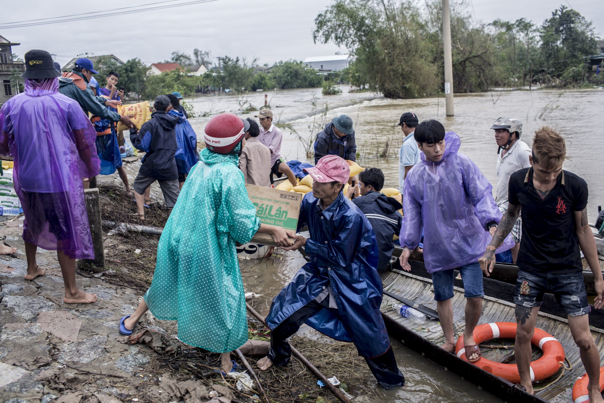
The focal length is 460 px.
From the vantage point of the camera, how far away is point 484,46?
41.3m

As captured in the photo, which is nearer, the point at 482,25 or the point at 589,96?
the point at 589,96

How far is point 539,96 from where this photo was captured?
33906mm

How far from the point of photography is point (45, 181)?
3.39 m

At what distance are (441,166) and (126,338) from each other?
2.63 metres

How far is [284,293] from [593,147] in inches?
597

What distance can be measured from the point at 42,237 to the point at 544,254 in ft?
11.6

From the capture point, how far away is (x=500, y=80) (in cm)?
4394

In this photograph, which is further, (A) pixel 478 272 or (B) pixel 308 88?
(B) pixel 308 88

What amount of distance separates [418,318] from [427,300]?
1.21 feet

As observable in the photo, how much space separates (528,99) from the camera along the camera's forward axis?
3203cm

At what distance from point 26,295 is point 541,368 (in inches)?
155

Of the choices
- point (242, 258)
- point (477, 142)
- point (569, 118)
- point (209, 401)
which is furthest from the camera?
point (569, 118)

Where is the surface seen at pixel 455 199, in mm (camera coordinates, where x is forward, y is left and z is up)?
(3504, -1165, 13)

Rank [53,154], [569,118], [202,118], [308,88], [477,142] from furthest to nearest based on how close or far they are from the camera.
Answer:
[308,88] → [202,118] → [569,118] → [477,142] → [53,154]

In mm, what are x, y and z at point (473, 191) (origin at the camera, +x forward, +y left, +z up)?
(3488, -1293, 73)

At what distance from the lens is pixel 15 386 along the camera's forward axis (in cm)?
251

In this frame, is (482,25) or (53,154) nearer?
(53,154)

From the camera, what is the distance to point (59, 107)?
11.5 ft

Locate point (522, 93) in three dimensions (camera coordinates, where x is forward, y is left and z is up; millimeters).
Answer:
(38469, -18348, 9012)

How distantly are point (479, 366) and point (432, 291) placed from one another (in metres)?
1.36

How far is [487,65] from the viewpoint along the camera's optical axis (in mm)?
42031

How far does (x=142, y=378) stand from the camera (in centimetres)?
288
